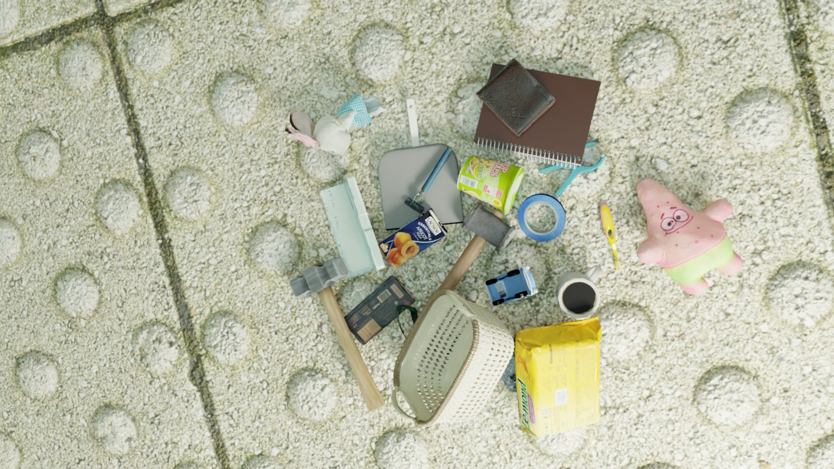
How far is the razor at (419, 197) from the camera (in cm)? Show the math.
Edge pixels: (452, 150), (408, 206)
Actual size across the view ≈ 14.2 cm
Apparent size = sqrt((452 - 408)^2 + (206 - 150)^2) = 71 px
Focal length ≈ 600 px
Depth = focal length * actual size / apparent size = 600 * 14.2 / 71 = 120.0 cm
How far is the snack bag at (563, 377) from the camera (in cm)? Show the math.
Edge pixels: (558, 323), (558, 433)
Actual size across the view ≈ 20.6 cm
Apparent size = 433 - 323 = 110 px
Depth = focal length * actual size / apparent size = 600 * 20.6 / 110 = 112.4 cm
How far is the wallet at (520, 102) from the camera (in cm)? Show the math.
Edge pixels: (495, 74), (538, 118)
Actual size across the view ≈ 11.7 cm
Apparent size = sqrt((538 - 495)^2 + (118 - 74)^2) = 62 px
Depth = focal length * actual size / apparent size = 600 * 11.7 / 62 = 113.2 cm
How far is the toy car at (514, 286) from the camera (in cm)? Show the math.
Edge pixels: (488, 294), (534, 278)
Actual size across the view ≈ 9.3 cm
Apparent size = sqrt((534 - 488)^2 + (294 - 278)^2) = 49 px
Depth = focal length * actual size / apparent size = 600 * 9.3 / 49 = 113.9 cm
